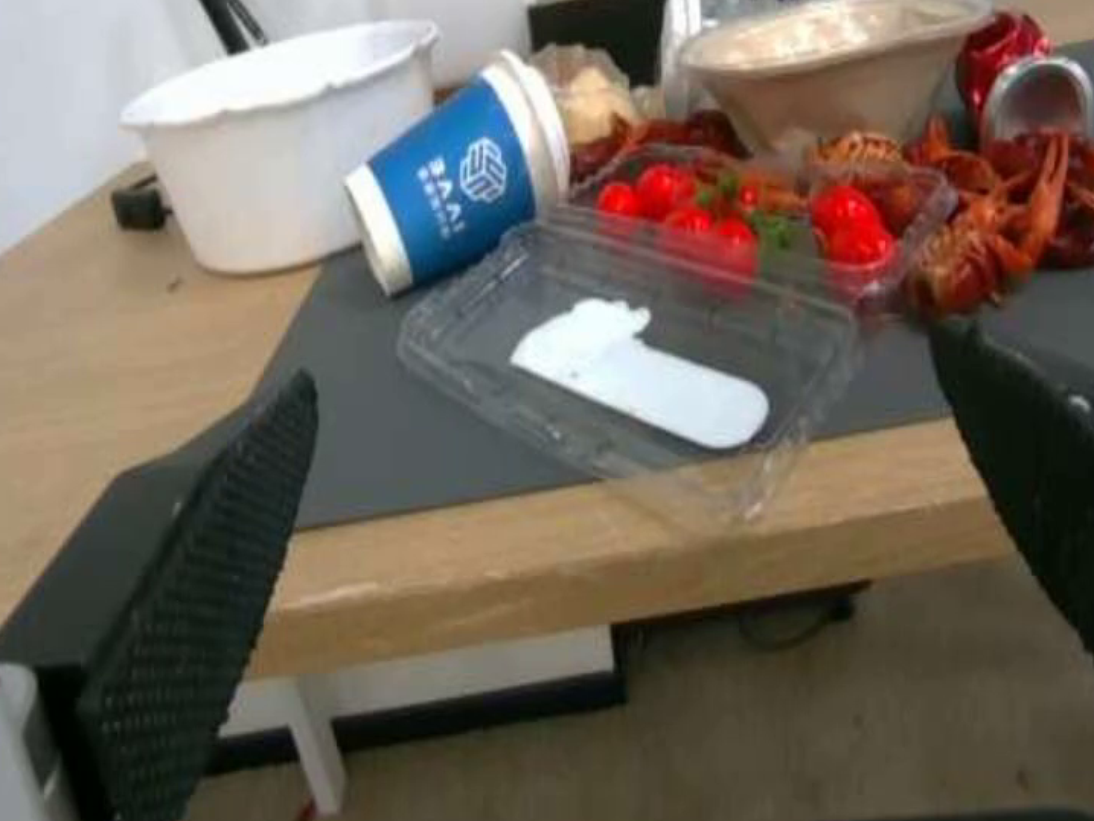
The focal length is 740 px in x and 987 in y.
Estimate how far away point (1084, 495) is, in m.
0.082
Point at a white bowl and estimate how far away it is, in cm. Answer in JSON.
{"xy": [259, 133], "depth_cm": 43.9}
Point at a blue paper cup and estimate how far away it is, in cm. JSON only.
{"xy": [482, 163], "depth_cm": 40.9}
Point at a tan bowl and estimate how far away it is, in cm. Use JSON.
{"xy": [838, 64], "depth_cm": 40.7}
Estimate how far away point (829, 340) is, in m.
0.279
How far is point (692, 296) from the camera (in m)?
0.335
